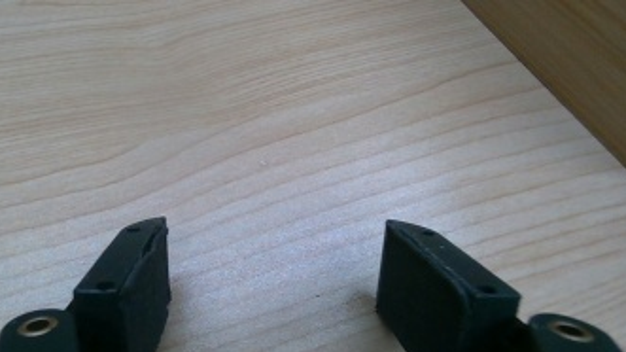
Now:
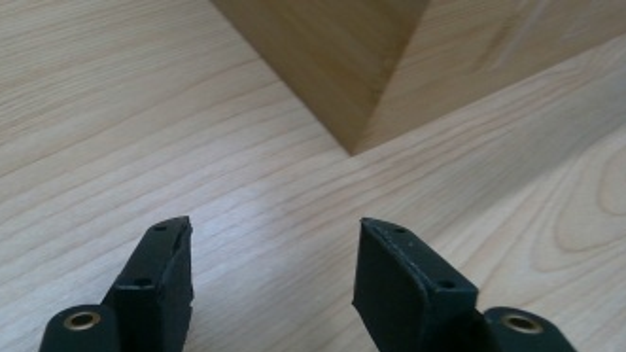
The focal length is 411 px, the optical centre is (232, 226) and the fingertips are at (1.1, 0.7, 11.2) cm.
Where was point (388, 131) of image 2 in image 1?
out of view
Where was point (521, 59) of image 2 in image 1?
out of view
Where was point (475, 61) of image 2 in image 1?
out of view
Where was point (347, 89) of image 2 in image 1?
out of view
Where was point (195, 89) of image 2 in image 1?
[447, 86]
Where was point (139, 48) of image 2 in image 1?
[384, 38]
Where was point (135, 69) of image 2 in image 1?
[381, 59]
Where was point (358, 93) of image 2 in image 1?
out of view
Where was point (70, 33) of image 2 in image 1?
[316, 18]
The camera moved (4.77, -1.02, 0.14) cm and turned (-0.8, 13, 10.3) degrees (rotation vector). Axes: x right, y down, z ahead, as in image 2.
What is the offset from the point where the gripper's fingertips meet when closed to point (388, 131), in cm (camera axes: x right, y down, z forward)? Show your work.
In image 1: out of view, so can't triangulate
Estimated depth ≈ 15.0 cm
Right of the camera = (x − centre x) × depth ÷ focal length = (388 − 232) × 15.0 ÷ 411 = 5.7 cm
Down from the camera = (y − centre y) × depth ÷ focal length = (131 − 226) × 15.0 ÷ 411 = -3.5 cm
Offset = (right, down, depth) − fingertips = (5.7, -3.5, 15.0) − (1.1, 0.7, 11.2) = (4.6, -4.2, 3.8) cm
Between the fingers? no
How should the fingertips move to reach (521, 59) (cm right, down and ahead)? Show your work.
In image 1: out of view, so can't triangulate
Estimated depth ≈ 16.5 cm
Right of the camera = (x − centre x) × depth ÷ focal length = (521 − 232) × 16.5 ÷ 411 = 11.6 cm
Down from the camera = (y − centre y) × depth ÷ focal length = (59 − 226) × 16.5 ÷ 411 = -6.7 cm
Offset = (right, down, depth) − fingertips = (11.6, -6.7, 16.5) − (1.1, 0.7, 11.2) = (10.5, -7.4, 5.3) cm
Between the fingers? no
